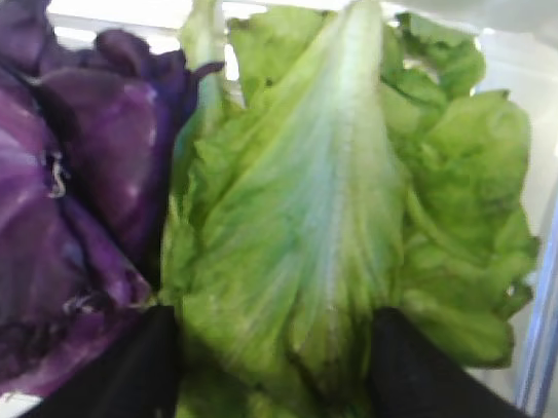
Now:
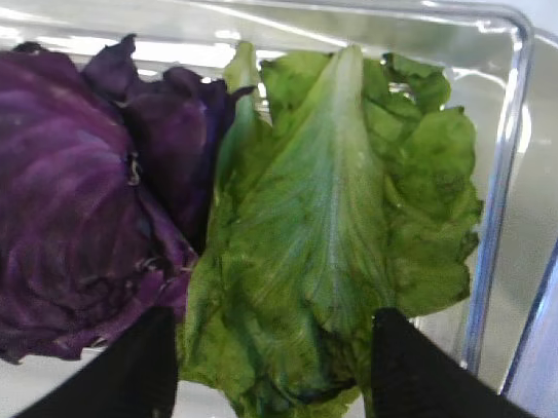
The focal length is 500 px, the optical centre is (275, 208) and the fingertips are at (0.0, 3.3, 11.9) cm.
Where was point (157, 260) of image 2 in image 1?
[95, 298]
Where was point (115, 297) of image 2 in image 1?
[35, 343]
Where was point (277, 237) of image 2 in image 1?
[256, 271]
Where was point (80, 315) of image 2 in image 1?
out of view
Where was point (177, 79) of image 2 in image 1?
[114, 48]
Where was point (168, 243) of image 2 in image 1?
[108, 274]
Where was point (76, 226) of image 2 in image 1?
out of view
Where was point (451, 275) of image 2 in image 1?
[486, 332]
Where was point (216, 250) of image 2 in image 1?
[174, 289]
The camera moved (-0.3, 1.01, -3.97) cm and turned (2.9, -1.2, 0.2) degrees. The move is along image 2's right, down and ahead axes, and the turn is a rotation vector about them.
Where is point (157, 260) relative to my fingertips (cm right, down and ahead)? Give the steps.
In image 1: (95, 298)
Lens distortion: small
Corrected for the turn = (95, 298) rotated by (-2.9, 1.2, -0.2) degrees = (105, 324)
Shift in y = 324 - 260 = 64 px
Pixels from centre = 324 - 208 = 116 px
Depth = (focal length * move down - pixels from centre * move ahead) / shift = (500 * 1.01 - 116 * (-3.97)) / 64 = (505 - (-460.52)) / 64 = 965.52 / 64 = 15.1 cm
Right of the camera = (x - centre x) * depth / focal length = (157 - 275) * 15.1 / 500 = -3.6 cm
Down from the camera = (y - centre y) * depth / focal length = (260 - 208) * 15.1 / 500 = 1.6 cm
Offset = (right, down, depth) - fingertips = (-3.6, 1.6, 15.1) - (0.0, 3.3, 11.9) = (-3.6, -1.7, 3.2) cm
Between the fingers? no
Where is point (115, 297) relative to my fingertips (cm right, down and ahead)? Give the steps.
In image 1: (35, 343)
Lens distortion: small
Corrected for the turn = (35, 343) rotated by (-2.9, 1.2, -0.2) degrees = (45, 370)
Shift in y = 370 - 297 = 73 px
Pixels from centre = 370 - 208 = 162 px
Depth = (focal length * move down - pixels from centre * move ahead) / shift = (500 * 1.01 - 162 * (-3.97)) / 73 = (505 - (-643.14)) / 73 = 1148.14 / 73 = 15.7 cm
Right of the camera = (x - centre x) * depth / focal length = (115 - 275) * 15.7 / 500 = -5.0 cm
Down from the camera = (y - centre y) * depth / focal length = (297 - 208) * 15.7 / 500 = 2.8 cm
Offset = (right, down, depth) - fingertips = (-5.0, 2.8, 15.7) - (0.0, 3.3, 11.9) = (-5.0, -0.5, 3.8) cm
Between the fingers? no
